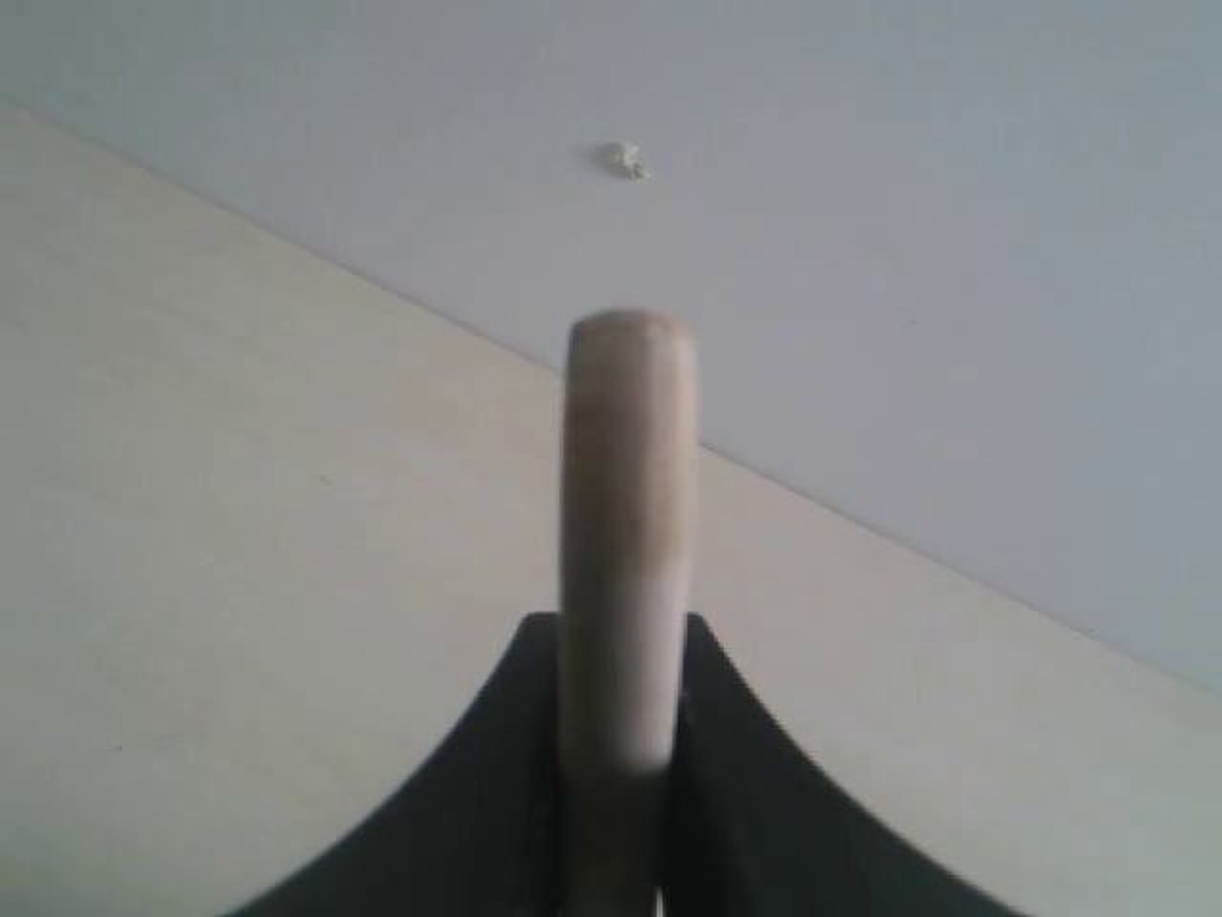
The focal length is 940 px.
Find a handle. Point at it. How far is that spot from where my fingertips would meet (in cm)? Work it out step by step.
Where the fingertips would meet: at (604, 673), depth ≈ 12.0 cm
Handle: at (631, 400), depth ≈ 7.2 cm
Forward = object depth - fingertip depth = 7.2 - 12.0 = -4.8 cm
Right of the fingertips ≈ 0.2 cm
Down from the fingertips ≈ -3.4 cm
Total distance = √(forward² + right² + down²) = √((-4.8)² + 0.2² + (-3.4)²) = 5.9 cm
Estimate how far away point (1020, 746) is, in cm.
46.8
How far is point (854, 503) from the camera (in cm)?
55.3
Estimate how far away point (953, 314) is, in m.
0.484
